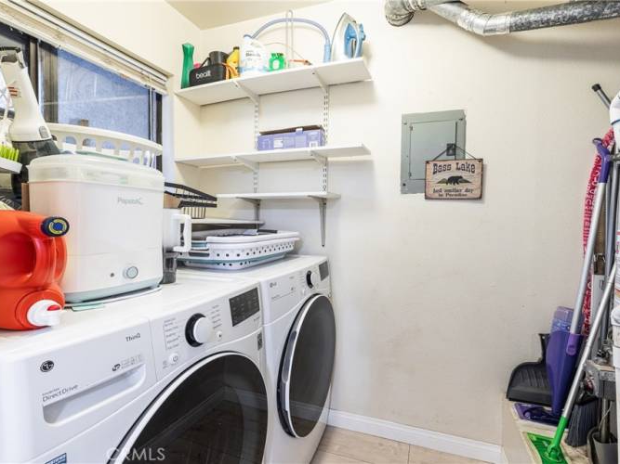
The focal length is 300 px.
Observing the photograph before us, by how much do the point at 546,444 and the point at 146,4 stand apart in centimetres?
281

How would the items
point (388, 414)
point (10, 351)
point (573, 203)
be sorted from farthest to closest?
point (388, 414) > point (573, 203) > point (10, 351)

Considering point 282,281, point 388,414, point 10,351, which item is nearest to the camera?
point 10,351

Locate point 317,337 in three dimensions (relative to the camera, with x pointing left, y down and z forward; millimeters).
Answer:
(-37, 492, 1413)

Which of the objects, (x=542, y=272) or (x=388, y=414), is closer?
(x=542, y=272)

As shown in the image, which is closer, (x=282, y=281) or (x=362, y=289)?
(x=282, y=281)

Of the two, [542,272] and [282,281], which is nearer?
[282,281]

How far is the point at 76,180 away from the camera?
2.33 ft

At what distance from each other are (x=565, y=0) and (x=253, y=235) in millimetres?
1840

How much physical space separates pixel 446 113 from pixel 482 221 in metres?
0.60

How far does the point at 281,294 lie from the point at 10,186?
1127 mm

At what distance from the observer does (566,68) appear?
140cm

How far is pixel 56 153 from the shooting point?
2.95ft

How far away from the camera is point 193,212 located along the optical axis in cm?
196

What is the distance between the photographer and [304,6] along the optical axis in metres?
1.82

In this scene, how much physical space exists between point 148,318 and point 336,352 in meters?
1.39

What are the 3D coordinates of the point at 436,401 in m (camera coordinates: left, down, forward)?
(-0.69, 0.92, 1.63)

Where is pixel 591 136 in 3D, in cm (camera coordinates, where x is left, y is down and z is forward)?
(-131, -44, 138)

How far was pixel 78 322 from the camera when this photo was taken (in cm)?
62

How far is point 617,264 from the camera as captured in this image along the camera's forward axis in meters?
1.02

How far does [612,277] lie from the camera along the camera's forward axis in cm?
111

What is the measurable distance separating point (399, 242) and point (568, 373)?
2.96 feet

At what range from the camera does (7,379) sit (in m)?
0.45
